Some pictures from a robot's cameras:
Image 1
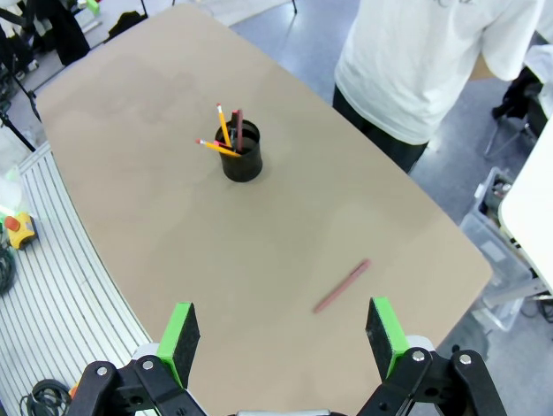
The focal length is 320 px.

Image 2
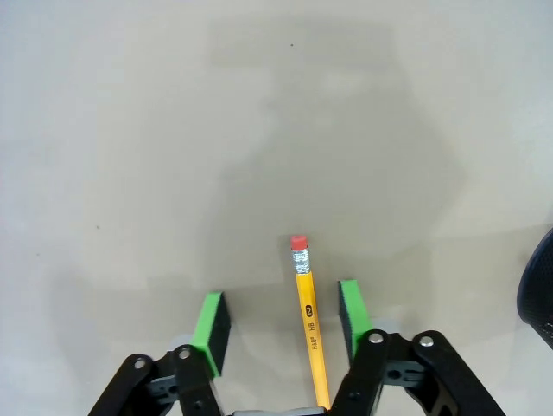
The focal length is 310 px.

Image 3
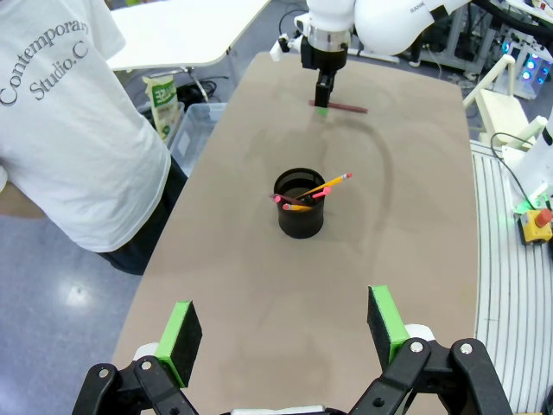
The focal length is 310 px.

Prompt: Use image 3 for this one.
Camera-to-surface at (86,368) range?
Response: 131.1 centimetres

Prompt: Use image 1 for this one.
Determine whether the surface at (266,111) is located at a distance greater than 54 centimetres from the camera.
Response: Yes

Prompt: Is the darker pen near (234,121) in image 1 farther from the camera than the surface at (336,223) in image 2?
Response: Yes

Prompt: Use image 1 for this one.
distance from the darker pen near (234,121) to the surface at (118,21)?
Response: 204.6 centimetres

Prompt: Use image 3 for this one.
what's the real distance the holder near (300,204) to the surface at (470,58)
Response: 244.2 centimetres

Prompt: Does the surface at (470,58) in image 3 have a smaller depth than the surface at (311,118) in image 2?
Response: No

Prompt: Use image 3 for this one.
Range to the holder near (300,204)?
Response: 47.3 centimetres

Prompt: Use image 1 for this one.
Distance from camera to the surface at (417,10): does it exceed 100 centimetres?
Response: No

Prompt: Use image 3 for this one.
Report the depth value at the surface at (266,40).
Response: 255.5 centimetres

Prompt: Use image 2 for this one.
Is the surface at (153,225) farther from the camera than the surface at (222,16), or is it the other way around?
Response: The surface at (153,225)

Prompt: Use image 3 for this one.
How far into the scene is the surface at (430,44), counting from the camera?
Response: 203.9 centimetres

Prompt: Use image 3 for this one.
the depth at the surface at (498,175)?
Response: 73.8 centimetres

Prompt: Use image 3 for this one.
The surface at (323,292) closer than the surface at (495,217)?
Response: Yes

